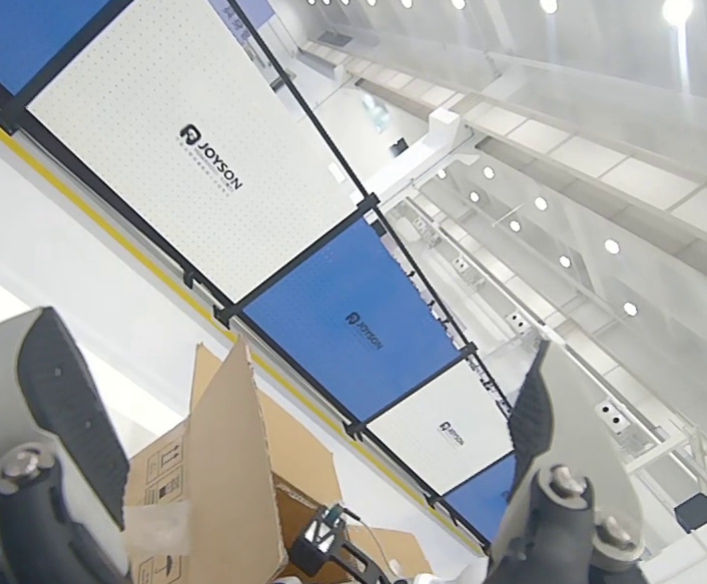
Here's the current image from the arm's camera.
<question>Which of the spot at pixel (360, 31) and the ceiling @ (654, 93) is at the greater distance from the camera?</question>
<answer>spot at pixel (360, 31)</answer>
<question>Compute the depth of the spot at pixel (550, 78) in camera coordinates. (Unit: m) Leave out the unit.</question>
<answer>7.47</answer>
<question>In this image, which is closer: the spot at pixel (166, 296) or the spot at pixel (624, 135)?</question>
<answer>spot at pixel (166, 296)</answer>
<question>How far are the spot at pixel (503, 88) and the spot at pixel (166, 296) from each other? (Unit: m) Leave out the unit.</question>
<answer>7.34</answer>
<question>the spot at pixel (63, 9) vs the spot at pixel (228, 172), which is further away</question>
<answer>spot at pixel (228, 172)</answer>
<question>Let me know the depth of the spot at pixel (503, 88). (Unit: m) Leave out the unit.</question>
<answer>8.09</answer>
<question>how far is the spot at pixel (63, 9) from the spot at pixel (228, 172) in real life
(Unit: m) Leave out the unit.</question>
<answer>0.99</answer>
